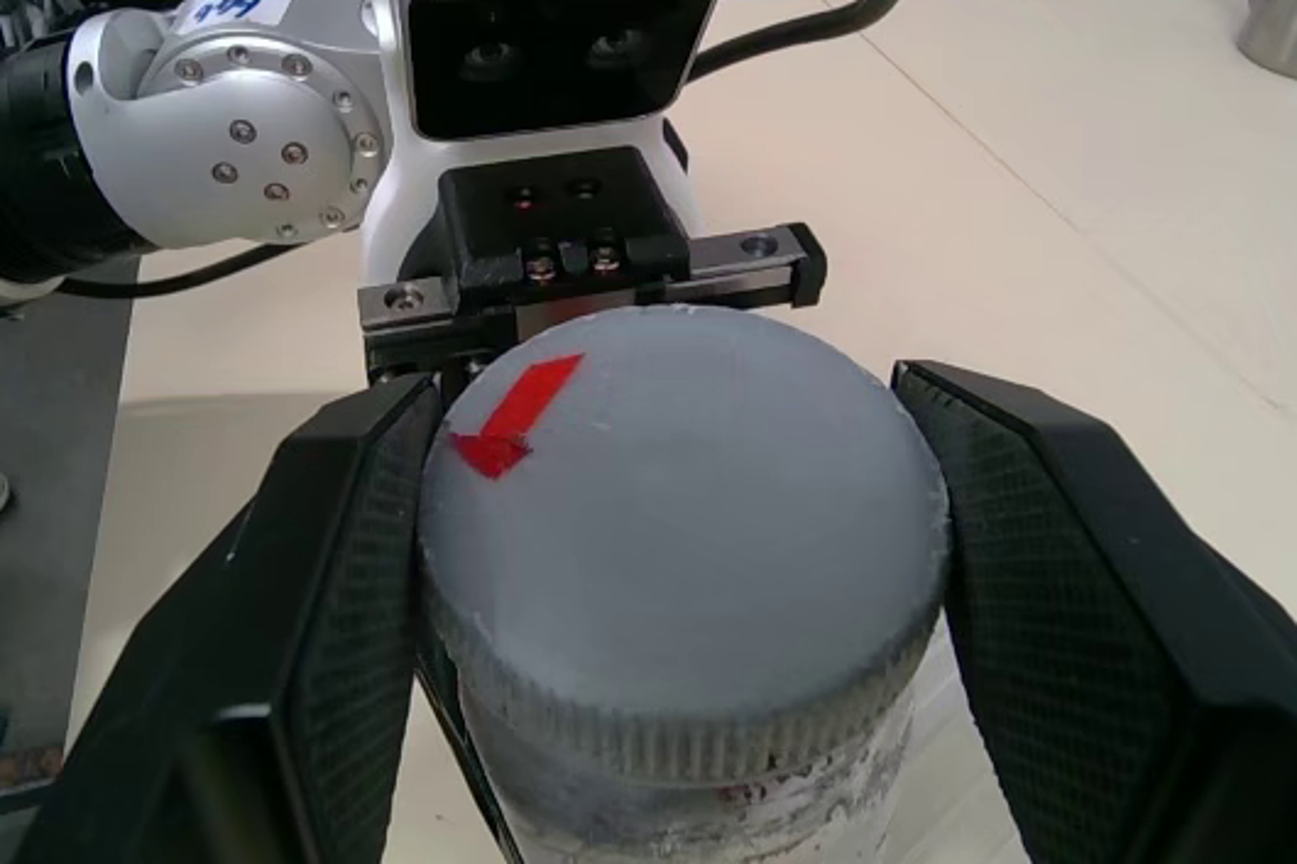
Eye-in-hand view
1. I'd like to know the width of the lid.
0.045 m
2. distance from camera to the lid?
0.085 m
